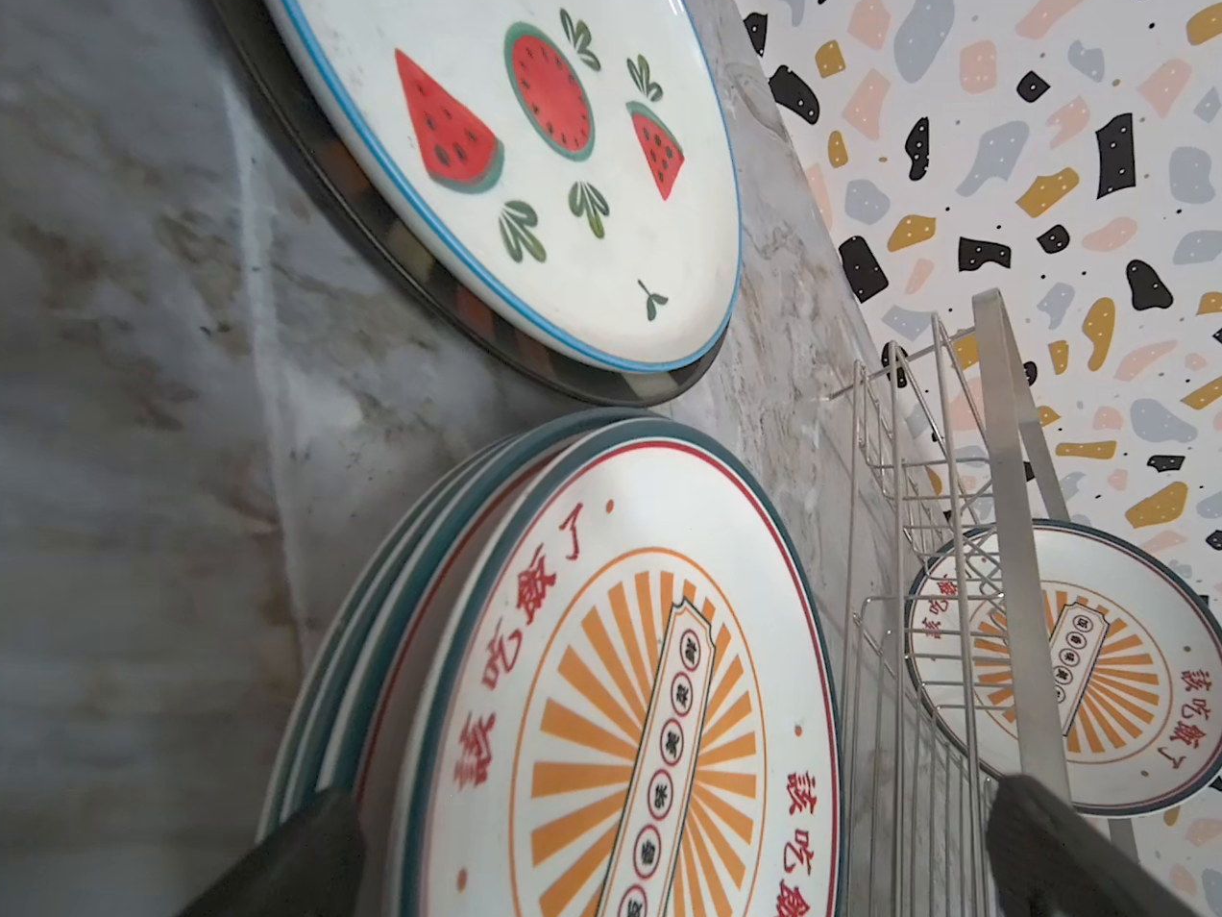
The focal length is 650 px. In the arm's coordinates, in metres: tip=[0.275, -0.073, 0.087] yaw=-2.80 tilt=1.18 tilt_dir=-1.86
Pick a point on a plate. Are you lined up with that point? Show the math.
Plate: at (1141, 659)
Spot straight below the gripper: (466, 814)
Gap right in the picture: about 0.411 m
Gap up in the picture: about 0.050 m
Picture right, in the arm's axes = (cos(yaw), sin(yaw)) = (cos(-2.80), sin(-2.80)) = (-0.942, -0.335)
Picture up, in the arm's axes = (-sin(yaw), cos(yaw)) = (0.335, -0.942)
Move = gap right * picture right + gap up * picture up = 0.411 * (-0.942, -0.335) + 0.050 * (0.335, -0.942) = (-0.370, -0.185) m
Goal = tip + move = (0.275, -0.073) + (-0.370, -0.185) = (-0.095, -0.258) m
Distance to move = sqrt((-0.370)^2 + (-0.185)^2) = 0.414 m
Lined up (within 0.02 m)? 0.414 >= 0.02, so no
